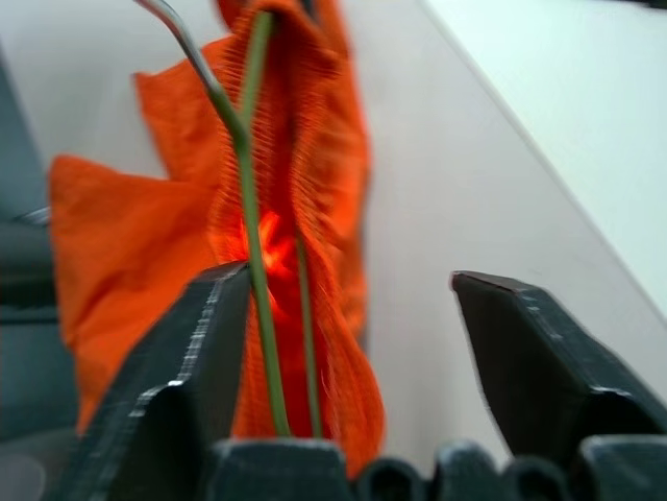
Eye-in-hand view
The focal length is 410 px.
What's the straight distance from the spot at (117, 176) over to the spot at (405, 484)?
(A) 29.0 centimeters
(B) 15.8 centimeters

(A)

From the camera's viewpoint, is the spot at (517, 341) closer in than the spot at (117, 176)?
(A) No
(B) Yes

(B)

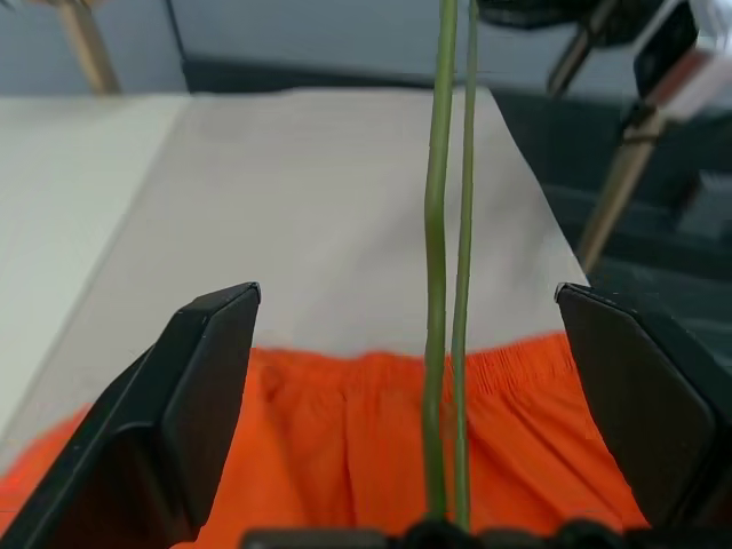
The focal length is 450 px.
What's the straight distance from the spot at (89, 345) over to the spot at (561, 413)?
(A) 30.7 centimeters
(B) 49.1 centimeters

(A)

From the camera's viewpoint, is the spot at (532, 195) closer in than the spot at (682, 437)?
(A) No
(B) Yes

(A)

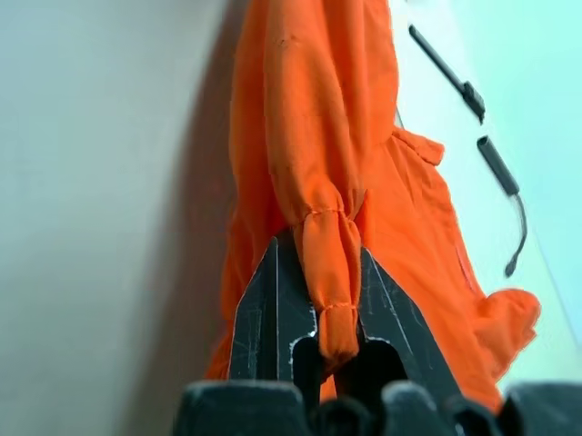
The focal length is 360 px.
What's the straight distance from the spot at (54, 253) over to the spot at (330, 252)?
(A) 24.4 centimeters
(B) 50.1 centimeters
(C) 11.9 centimeters

(C)

From the camera's viewpoint, is the spot at (496, 315) closer in than the spot at (310, 17)?
(A) No
(B) Yes

(A)

